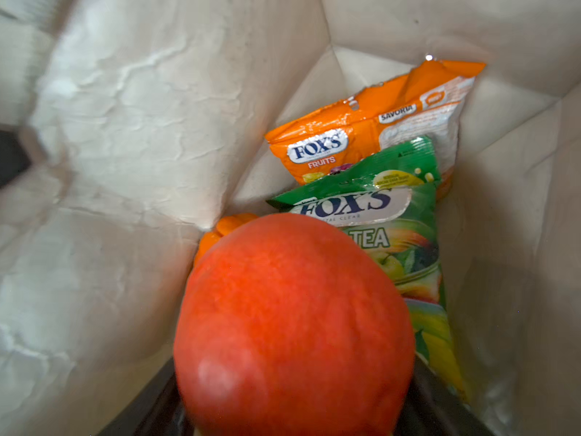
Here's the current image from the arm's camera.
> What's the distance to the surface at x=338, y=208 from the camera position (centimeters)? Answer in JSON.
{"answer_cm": 17.3}
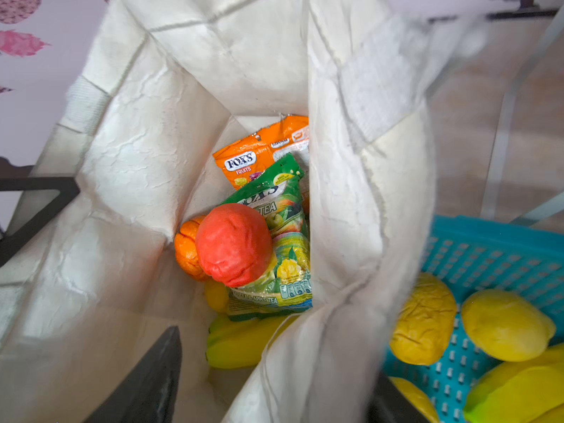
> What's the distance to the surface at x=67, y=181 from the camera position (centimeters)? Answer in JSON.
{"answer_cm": 18.6}
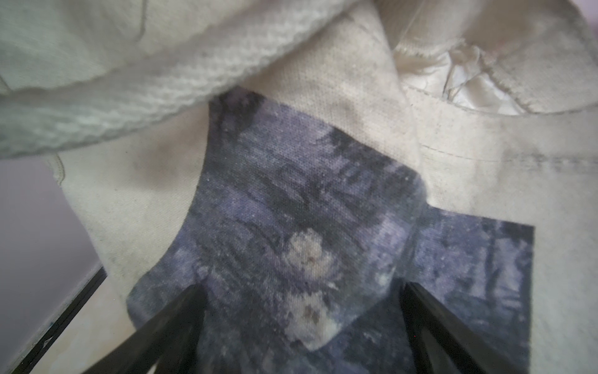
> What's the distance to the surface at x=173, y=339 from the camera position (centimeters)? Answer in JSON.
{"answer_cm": 7.6}
